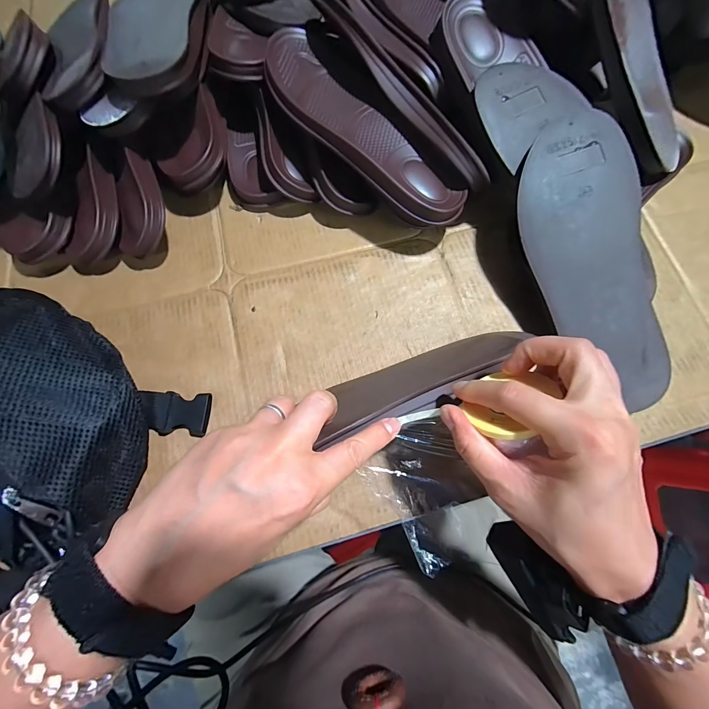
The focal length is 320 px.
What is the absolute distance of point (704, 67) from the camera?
417 millimetres

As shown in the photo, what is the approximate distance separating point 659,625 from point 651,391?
19.3 cm

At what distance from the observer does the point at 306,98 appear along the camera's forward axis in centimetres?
32.3

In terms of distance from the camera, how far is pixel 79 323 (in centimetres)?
30.5

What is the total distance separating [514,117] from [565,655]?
0.61 m

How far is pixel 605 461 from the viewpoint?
0.492 feet

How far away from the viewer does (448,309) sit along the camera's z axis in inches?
13.32

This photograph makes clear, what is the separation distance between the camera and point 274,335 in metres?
0.34

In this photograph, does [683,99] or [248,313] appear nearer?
[248,313]

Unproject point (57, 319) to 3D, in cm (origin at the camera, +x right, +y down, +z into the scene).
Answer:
(-27.2, -3.2, 29.4)

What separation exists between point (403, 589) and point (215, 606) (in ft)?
0.72

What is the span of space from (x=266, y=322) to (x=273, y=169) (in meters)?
0.17

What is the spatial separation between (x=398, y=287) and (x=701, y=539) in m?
1.29

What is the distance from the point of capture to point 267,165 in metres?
0.35

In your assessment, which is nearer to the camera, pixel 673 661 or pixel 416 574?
pixel 673 661

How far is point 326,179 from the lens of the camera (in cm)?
34.5

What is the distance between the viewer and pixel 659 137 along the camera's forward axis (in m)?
0.32

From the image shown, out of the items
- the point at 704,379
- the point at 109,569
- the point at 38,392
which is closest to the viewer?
the point at 109,569

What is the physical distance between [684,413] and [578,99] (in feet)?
1.04

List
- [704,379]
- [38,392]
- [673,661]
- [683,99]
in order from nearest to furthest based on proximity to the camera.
1. [673,661]
2. [38,392]
3. [704,379]
4. [683,99]

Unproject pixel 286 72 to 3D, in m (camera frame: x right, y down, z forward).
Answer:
(-0.070, -0.290, 0.330)

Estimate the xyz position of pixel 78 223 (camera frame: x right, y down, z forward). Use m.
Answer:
(-0.303, -0.143, 0.352)

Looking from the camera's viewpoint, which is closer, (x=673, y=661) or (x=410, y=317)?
(x=673, y=661)
